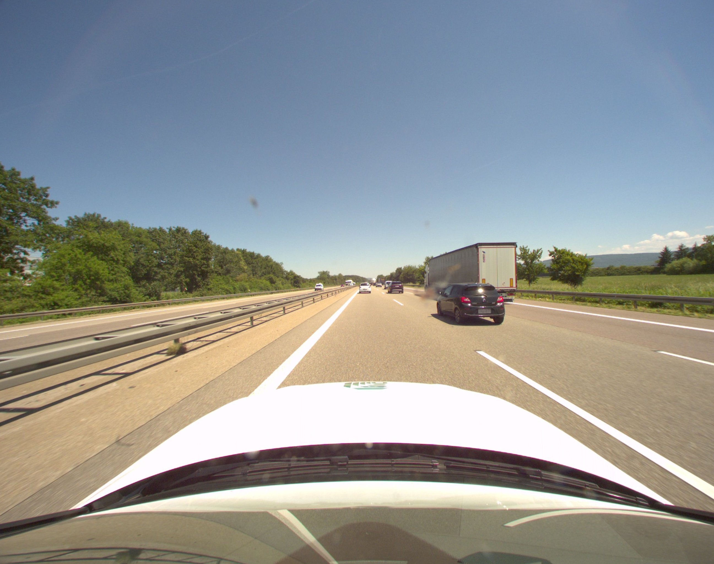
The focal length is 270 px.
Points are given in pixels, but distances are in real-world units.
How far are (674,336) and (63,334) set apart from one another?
2109 centimetres

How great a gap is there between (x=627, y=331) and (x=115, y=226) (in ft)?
186

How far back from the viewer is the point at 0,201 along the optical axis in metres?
25.6

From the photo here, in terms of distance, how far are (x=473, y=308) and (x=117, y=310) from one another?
32.6m

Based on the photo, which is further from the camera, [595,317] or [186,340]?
[595,317]

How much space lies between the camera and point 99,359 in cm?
393

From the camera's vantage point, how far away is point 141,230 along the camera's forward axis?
45.4 metres

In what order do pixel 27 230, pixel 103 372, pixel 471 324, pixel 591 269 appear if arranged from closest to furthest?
pixel 103 372
pixel 471 324
pixel 591 269
pixel 27 230

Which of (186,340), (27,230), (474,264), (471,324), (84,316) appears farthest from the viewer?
(27,230)

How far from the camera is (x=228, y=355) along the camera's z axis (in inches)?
229

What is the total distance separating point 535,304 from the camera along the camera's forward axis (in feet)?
53.7

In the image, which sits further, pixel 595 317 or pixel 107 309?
pixel 107 309

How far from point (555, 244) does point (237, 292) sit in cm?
4997

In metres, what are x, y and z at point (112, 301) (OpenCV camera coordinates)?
(-24.68, 2.02, 26.38)

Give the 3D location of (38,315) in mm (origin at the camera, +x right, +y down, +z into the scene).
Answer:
(-21840, 2352, 18049)

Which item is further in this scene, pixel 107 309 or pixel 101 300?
pixel 101 300

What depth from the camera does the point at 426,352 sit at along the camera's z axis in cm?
568

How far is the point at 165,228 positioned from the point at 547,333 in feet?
232

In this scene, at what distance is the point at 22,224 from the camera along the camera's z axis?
32721 mm

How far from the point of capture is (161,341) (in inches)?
198

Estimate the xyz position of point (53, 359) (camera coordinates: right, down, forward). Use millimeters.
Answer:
(-3842, 973, 3323)

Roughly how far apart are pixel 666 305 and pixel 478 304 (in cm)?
1316

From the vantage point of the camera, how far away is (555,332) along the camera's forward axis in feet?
25.1
